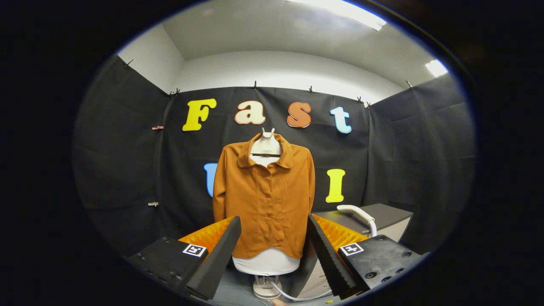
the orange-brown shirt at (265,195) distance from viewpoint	53.6 centimetres
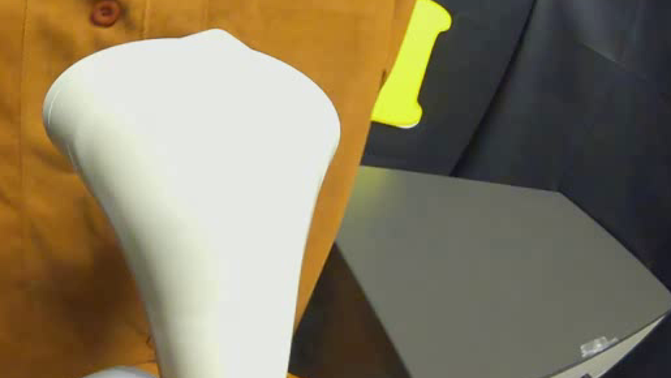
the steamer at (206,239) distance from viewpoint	10.2 centimetres
